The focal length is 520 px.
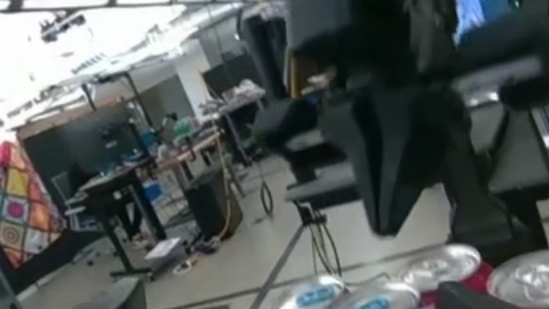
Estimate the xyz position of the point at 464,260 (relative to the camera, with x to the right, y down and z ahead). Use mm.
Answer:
(114, 64, 313)

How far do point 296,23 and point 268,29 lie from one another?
89.7 cm

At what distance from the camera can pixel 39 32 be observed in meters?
5.106

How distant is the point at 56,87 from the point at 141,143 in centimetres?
137.5

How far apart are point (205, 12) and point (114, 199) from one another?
210.4 centimetres

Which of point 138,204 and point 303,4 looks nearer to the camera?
point 303,4

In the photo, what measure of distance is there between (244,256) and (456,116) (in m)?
3.610

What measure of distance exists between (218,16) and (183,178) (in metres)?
1.719

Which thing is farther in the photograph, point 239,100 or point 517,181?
point 239,100

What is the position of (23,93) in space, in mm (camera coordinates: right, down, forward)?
(-2495, -601, 5081)

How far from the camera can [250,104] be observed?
204.68 inches

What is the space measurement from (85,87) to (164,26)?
99.2 centimetres

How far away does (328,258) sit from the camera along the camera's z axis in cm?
132.6

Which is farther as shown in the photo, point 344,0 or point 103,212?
point 103,212

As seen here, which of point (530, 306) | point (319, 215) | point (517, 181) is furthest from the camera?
point (319, 215)

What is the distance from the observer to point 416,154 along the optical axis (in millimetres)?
298

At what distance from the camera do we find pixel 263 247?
12.641 ft

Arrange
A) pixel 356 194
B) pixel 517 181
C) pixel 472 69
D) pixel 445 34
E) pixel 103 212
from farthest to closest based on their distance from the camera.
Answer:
pixel 103 212 → pixel 356 194 → pixel 517 181 → pixel 445 34 → pixel 472 69

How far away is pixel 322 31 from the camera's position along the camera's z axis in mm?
279

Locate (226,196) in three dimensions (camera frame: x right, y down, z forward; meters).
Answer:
(-0.434, 0.377, 4.612)

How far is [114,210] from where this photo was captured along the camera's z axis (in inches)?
177.29

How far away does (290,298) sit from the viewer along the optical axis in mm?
337

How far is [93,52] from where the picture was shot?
207.44 inches
